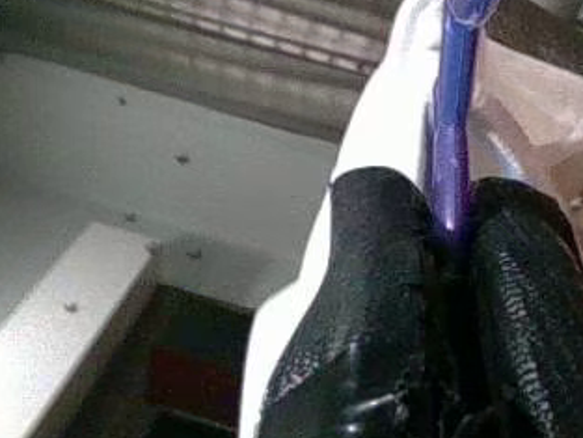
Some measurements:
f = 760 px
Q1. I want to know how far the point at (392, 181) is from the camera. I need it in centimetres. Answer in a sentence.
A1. The point at (392, 181) has a depth from the camera of 8.9 centimeters.

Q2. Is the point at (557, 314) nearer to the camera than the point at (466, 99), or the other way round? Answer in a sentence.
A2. Comparing the point at (466, 99) with the point at (557, 314), the nearer to the camera is the point at (557, 314).

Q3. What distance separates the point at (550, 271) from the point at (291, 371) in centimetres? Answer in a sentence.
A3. The point at (550, 271) and the point at (291, 371) sit about 2.6 centimeters from each other.

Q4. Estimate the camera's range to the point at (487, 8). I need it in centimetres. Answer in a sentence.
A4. From where the picture was taken, the point at (487, 8) is about 7.6 centimeters away.

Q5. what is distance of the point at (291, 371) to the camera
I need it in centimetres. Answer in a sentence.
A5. The camera is separated from the point at (291, 371) by 6.8 centimeters.

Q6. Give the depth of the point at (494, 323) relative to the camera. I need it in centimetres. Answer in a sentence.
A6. The point at (494, 323) is at a depth of 7.0 centimeters.

